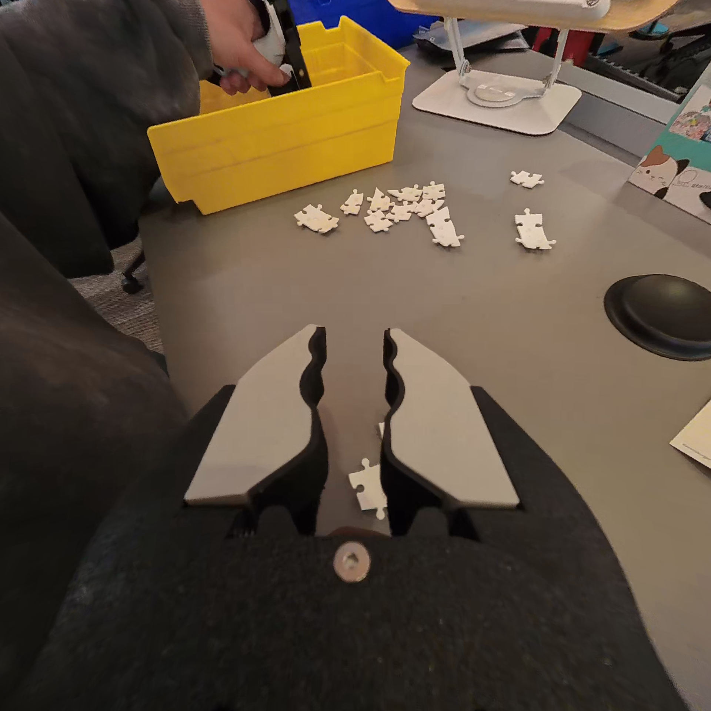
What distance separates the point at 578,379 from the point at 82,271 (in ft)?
1.685

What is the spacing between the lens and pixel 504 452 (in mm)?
72

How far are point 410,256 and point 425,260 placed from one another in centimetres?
1.7

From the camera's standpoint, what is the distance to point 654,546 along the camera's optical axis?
0.592ft

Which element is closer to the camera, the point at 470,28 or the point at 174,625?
the point at 174,625

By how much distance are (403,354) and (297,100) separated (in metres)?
0.340

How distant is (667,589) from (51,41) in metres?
0.606

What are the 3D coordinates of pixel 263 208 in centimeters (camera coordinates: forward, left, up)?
(38.0, 11.7, 18.7)

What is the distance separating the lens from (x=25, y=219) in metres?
0.277

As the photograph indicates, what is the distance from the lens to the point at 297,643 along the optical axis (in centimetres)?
4.1

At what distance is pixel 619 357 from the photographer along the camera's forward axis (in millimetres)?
244

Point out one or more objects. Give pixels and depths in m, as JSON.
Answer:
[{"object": "puzzle box", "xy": [677, 169], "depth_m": 0.312}, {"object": "black dome", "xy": [665, 315], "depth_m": 0.245}, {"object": "grey table", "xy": [481, 307], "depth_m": 0.279}, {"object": "bin", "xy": [277, 154], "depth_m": 0.348}]

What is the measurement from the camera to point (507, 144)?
0.413 metres

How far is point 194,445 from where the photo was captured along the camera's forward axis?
7.3 cm

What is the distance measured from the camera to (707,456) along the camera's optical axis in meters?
0.201

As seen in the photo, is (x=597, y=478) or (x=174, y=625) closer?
(x=174, y=625)

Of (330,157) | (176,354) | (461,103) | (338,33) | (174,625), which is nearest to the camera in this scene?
(174,625)

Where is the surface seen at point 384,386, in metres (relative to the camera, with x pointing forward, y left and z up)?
(0.246, -0.024, -0.026)
